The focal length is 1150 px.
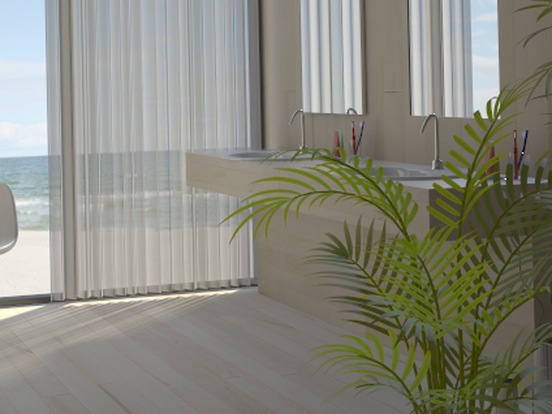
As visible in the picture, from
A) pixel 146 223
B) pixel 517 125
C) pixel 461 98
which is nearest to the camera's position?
pixel 517 125

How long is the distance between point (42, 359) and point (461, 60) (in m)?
2.11

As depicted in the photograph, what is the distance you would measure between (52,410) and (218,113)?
253cm

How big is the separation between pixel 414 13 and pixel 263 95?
5.46ft

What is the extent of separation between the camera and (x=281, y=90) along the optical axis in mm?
6214

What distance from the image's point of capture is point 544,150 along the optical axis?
165 inches

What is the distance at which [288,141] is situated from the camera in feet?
20.3

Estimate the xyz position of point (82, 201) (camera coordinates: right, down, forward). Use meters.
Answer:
(-1.00, -0.03, 5.97)

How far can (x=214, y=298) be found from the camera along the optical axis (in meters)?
6.18

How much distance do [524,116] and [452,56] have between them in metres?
0.52

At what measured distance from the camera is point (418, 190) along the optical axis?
3.97 meters

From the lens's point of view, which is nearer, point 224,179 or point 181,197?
point 224,179

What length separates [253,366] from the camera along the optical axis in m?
4.75

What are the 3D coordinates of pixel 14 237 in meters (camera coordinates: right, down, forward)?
(-1.25, 0.15, 5.51)

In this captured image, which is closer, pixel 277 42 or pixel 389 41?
pixel 389 41

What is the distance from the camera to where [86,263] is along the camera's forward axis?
19.7ft

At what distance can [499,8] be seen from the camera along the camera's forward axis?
4.37 metres

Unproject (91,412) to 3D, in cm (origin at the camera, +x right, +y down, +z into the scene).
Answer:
(-65, 71, 410)

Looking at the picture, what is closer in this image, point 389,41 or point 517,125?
point 517,125

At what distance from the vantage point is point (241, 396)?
4.31 m

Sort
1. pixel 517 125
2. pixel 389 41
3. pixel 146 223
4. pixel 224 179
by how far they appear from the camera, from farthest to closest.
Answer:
pixel 146 223
pixel 224 179
pixel 389 41
pixel 517 125

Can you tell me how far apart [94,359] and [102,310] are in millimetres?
1044

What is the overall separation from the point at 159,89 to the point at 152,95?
60 millimetres
